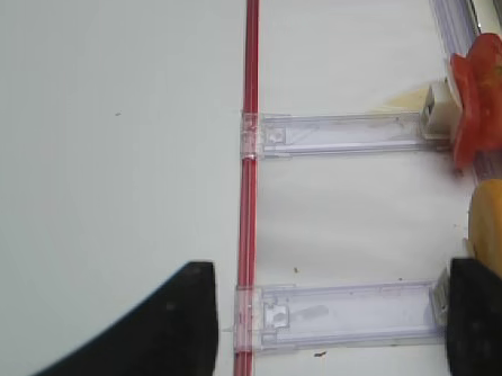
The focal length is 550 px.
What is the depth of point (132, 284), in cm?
34.5
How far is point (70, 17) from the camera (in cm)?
47.7
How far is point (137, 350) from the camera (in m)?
0.080
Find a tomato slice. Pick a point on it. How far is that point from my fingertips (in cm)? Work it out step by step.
Where the fingertips would meet: pixel (334, 298), depth ≈ 12.1 cm
Tomato slice: pixel (469, 124), depth ≈ 35.0 cm
Ahead = object depth - fingertip depth = 35.0 - 12.1 = 22.9 cm
Right of the fingertips ≈ 8.7 cm
Down from the fingertips ≈ -5.7 cm
Distance = √(ahead² + right² + down²) = √(22.9² + 8.7² + (-5.7)²) = 25.2 cm
